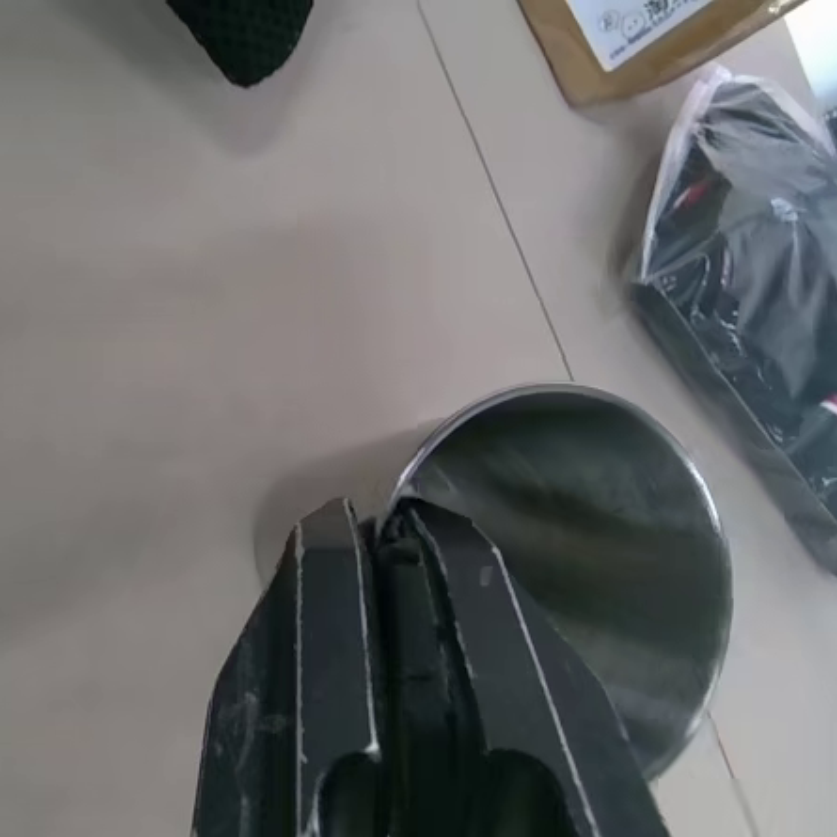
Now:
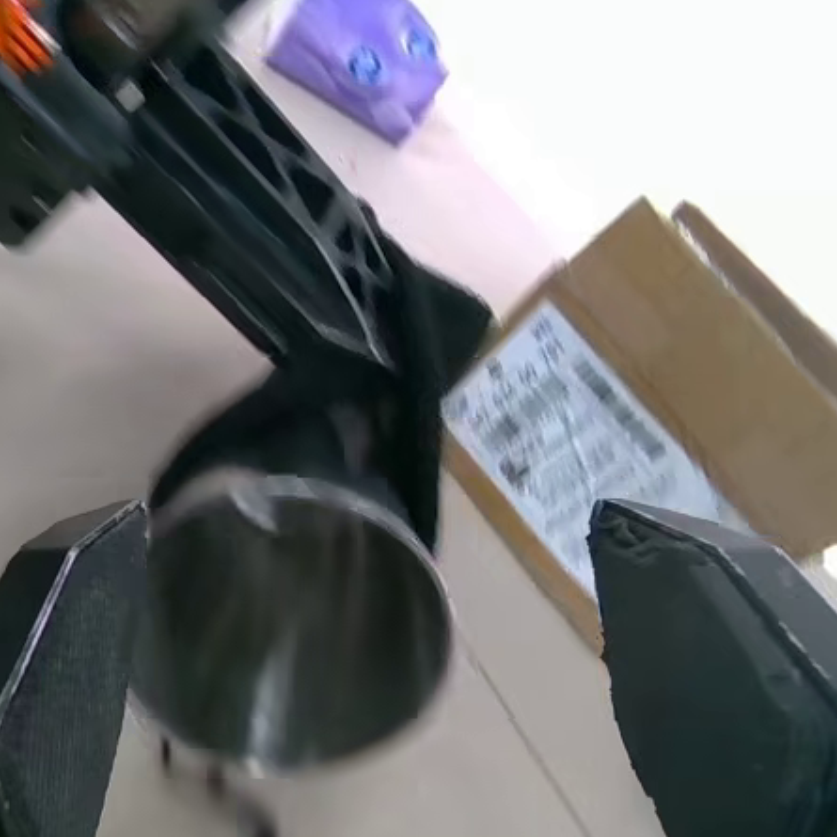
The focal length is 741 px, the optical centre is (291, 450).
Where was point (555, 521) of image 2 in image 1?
out of view
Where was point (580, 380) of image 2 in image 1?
out of view
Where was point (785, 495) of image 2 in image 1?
out of view
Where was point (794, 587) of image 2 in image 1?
on the gripper
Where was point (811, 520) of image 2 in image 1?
out of view
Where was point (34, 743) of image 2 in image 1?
on the gripper
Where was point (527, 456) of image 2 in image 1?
out of view
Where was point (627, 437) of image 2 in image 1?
out of view
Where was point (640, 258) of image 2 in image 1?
out of view
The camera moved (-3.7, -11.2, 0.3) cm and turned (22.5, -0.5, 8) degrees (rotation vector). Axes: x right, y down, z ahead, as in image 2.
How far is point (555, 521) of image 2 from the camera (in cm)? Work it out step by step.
In image 1: out of view, so can't triangulate
Depth ≈ 31.5 cm
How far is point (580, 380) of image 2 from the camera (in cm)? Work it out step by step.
In image 1: out of view, so can't triangulate
Depth ≈ 29.4 cm
